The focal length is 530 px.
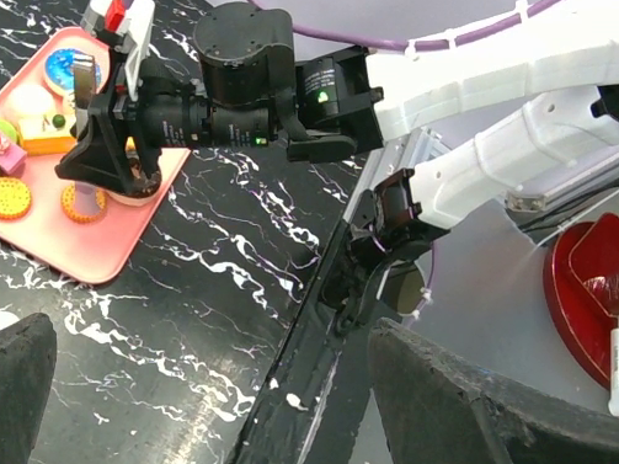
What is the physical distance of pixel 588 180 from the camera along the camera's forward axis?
87.3 cm

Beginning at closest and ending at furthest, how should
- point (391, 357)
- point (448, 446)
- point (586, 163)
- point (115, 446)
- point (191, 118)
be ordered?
point (448, 446), point (391, 357), point (191, 118), point (115, 446), point (586, 163)

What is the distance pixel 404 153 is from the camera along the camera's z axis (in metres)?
0.866

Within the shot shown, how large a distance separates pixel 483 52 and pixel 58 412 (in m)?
0.472

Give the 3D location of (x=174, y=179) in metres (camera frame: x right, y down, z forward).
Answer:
(-0.166, -0.065, 0.638)

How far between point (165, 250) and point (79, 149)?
17.9 cm

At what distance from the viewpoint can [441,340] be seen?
0.732m

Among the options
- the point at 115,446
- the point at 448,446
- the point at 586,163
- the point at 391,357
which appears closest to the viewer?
the point at 448,446

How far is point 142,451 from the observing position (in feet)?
1.588

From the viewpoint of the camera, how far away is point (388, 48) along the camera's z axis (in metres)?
0.442

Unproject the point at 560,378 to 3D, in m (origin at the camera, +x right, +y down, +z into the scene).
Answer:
(0.350, 0.209, 0.809)

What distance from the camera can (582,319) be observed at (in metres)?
0.852

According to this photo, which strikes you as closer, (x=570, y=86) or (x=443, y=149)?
(x=570, y=86)

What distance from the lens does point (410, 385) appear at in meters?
0.121

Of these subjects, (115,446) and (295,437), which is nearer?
(115,446)

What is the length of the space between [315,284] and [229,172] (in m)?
0.180

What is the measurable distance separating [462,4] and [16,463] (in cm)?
76.7

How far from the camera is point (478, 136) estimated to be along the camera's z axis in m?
0.566

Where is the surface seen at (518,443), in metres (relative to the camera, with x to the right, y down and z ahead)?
(0.029, 0.030, 0.080)

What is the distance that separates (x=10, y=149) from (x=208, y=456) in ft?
1.225

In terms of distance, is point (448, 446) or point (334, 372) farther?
point (334, 372)

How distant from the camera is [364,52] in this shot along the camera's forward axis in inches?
17.49
